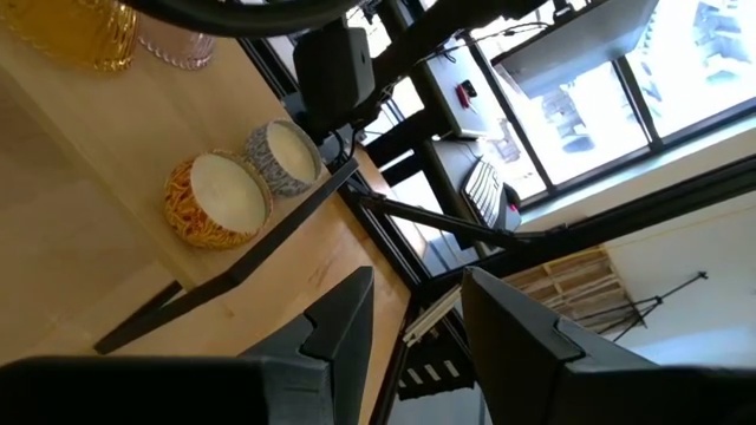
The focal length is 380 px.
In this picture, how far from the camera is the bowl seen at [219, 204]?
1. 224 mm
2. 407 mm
1
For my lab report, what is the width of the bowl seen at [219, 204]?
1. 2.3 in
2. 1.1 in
1
